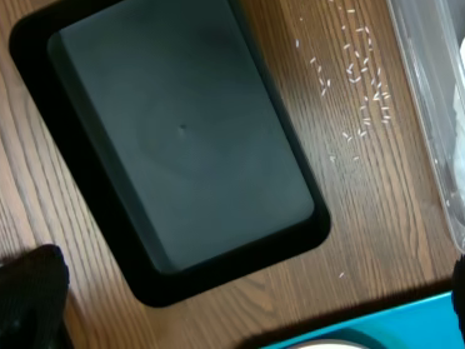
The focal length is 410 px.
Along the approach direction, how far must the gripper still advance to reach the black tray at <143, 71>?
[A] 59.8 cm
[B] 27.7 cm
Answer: [B]
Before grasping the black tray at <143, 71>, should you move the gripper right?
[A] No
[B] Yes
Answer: [A]
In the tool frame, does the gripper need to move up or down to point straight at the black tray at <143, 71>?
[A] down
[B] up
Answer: [A]
